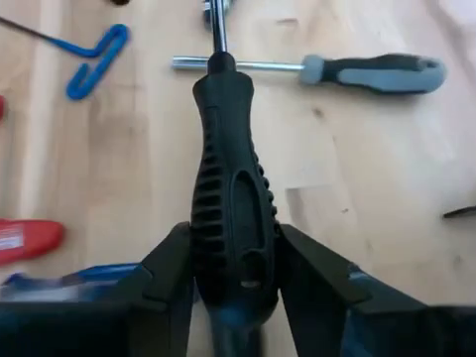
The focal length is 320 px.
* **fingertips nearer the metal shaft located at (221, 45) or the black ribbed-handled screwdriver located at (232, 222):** The black ribbed-handled screwdriver.
